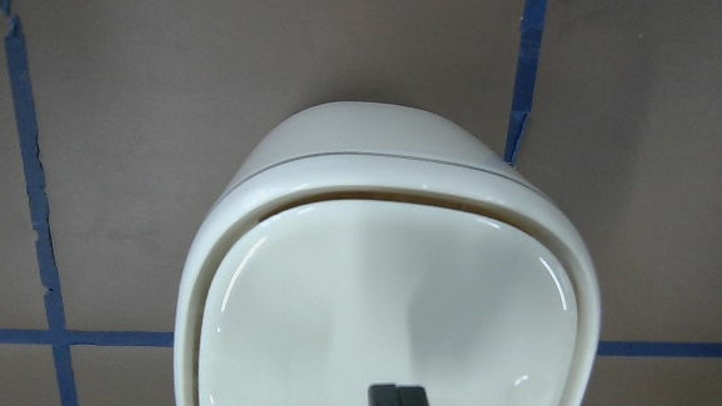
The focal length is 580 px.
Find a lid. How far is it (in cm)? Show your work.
Location: (341, 296)
Endpoints: (200, 342), (573, 342)
Apparent size = 573 - 200 = 373 px
True size: about 11.0 cm
Distance from the camera = focal length * true size / apparent size = 580 * 11.0 / 373 = 17.1 cm
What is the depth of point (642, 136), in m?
0.291
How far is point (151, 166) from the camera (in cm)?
29.1
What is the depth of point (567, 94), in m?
0.282
